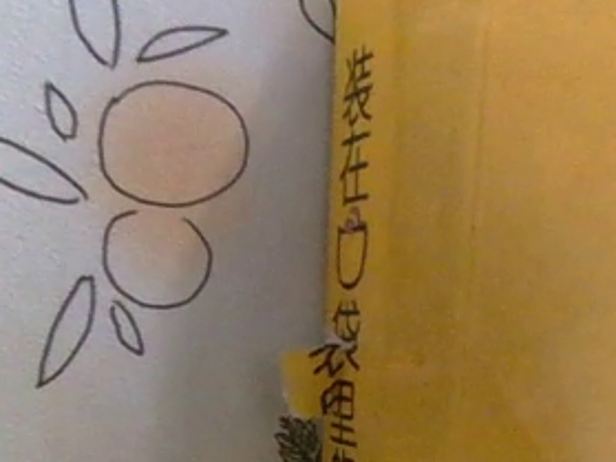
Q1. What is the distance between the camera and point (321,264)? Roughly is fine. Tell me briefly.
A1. Point (321,264) appears at a camera distance of 8 centimetres.

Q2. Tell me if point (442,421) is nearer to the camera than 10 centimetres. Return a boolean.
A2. True

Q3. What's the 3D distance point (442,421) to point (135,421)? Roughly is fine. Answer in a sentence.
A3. The direct distance between point (442,421) and point (135,421) works out to 3 centimetres.

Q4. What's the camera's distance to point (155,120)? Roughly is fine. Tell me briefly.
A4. The picture puts point (155,120) at a depth of 8 centimetres.

